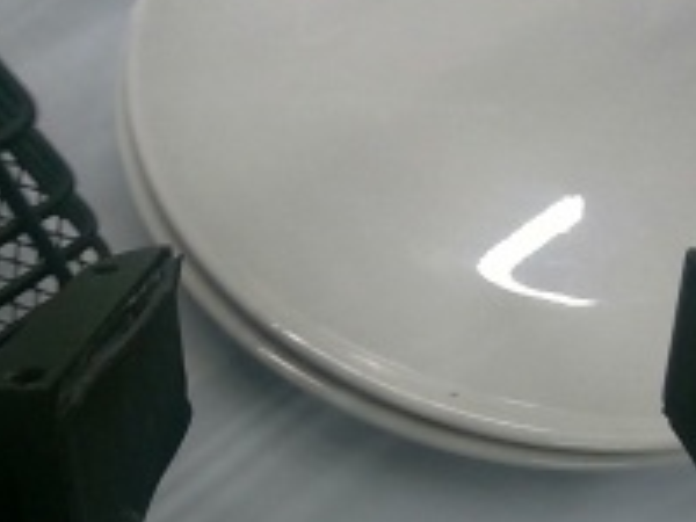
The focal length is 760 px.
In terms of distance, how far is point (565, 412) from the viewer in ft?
0.445

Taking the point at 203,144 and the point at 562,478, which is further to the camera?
the point at 203,144

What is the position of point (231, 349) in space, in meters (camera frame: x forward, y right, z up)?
(0.167, -0.026, -0.020)

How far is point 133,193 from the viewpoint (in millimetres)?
167

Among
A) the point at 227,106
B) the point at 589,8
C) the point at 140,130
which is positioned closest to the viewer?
the point at 140,130

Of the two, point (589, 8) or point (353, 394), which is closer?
point (353, 394)

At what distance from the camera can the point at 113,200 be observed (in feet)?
0.619

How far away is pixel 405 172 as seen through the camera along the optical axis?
188 mm

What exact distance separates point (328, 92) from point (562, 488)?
0.372ft

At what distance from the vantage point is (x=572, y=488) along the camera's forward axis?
0.152 metres

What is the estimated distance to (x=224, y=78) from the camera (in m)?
0.194

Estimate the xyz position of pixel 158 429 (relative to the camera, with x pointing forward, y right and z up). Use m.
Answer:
(0.089, -0.022, -0.020)

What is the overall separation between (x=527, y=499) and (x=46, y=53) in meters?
0.170

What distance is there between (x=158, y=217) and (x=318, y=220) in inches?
1.45

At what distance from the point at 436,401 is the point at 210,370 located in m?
0.054

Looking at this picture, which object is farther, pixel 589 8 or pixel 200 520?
pixel 589 8

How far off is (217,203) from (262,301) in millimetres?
34

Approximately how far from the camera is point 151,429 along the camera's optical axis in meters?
0.087

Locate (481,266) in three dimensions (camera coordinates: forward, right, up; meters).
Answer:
(0.175, 0.031, -0.001)

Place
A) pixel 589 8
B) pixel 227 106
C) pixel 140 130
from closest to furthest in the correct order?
1. pixel 140 130
2. pixel 227 106
3. pixel 589 8

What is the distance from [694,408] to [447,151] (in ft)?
0.358

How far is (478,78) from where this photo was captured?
20.4cm

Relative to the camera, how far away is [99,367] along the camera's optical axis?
75 millimetres
